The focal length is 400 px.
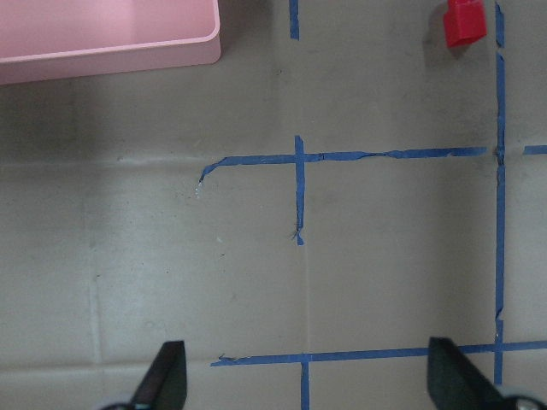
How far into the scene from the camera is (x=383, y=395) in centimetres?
48.9

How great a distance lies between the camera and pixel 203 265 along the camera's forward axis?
469 millimetres

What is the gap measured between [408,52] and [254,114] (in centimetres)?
19.1

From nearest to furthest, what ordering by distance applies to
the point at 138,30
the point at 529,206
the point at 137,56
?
the point at 137,56 < the point at 138,30 < the point at 529,206

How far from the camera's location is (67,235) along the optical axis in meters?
0.462

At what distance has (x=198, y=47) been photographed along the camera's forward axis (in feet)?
1.206

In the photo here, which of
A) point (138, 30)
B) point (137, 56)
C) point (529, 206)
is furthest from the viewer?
point (529, 206)

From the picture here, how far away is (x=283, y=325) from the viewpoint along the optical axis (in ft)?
1.567

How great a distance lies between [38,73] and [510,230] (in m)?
0.557

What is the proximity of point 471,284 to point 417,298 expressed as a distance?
0.222ft

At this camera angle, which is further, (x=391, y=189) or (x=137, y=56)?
(x=391, y=189)

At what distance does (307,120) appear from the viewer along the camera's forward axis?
0.459m

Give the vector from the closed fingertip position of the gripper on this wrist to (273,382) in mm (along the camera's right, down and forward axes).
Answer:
(-13, 158, 323)

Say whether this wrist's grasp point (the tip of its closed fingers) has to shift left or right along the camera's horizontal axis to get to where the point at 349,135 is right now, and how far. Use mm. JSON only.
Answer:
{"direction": "right", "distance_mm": 75}

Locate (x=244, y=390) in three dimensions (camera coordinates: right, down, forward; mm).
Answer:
(-38, 226, 483)

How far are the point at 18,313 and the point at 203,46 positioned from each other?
377 millimetres

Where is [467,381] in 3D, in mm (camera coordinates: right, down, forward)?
(56, 51, 115)

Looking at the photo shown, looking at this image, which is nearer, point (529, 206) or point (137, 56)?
point (137, 56)

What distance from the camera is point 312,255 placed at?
47.2 centimetres

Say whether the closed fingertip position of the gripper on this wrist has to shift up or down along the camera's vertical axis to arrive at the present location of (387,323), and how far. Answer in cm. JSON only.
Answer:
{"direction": "down", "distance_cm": 8.6}

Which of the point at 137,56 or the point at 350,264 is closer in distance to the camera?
the point at 137,56

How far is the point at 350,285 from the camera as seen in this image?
476mm

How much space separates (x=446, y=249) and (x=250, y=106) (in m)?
0.287

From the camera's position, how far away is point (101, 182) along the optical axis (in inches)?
18.01

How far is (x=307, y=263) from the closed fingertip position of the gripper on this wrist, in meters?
0.314

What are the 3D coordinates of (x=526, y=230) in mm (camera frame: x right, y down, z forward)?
(302, 30, 477)

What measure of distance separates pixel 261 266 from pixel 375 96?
0.239 meters
